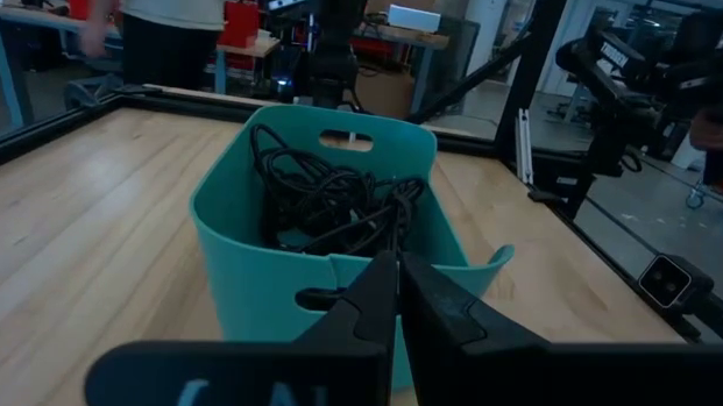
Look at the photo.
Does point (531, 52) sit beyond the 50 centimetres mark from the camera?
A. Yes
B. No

A.

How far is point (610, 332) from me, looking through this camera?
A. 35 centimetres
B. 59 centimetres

A.

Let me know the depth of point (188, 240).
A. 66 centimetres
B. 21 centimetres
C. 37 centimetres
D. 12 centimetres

C.

